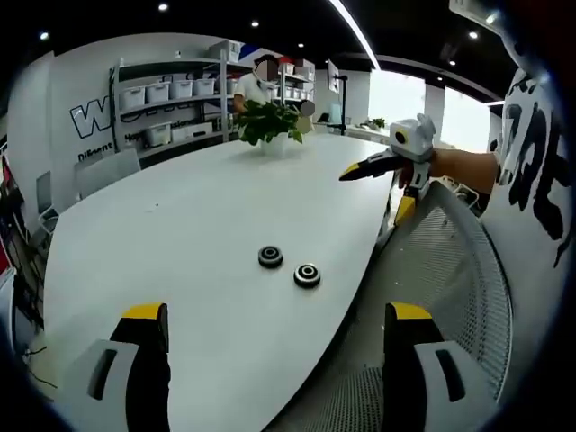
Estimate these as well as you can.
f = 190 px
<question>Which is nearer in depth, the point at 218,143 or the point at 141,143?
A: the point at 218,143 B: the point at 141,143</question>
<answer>B</answer>
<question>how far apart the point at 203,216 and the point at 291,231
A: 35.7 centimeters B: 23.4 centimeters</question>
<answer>B</answer>
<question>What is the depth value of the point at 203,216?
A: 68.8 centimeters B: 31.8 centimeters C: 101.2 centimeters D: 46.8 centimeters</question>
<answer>D</answer>
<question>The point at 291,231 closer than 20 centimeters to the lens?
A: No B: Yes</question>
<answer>A</answer>
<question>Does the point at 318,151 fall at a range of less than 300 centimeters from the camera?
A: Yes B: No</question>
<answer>A</answer>
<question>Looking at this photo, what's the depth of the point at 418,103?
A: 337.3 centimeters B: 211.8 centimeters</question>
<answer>A</answer>
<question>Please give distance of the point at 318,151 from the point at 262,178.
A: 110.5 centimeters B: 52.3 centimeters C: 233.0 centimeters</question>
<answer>B</answer>
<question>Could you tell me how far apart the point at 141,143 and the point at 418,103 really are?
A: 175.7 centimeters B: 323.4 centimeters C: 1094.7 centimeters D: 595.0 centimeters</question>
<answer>D</answer>
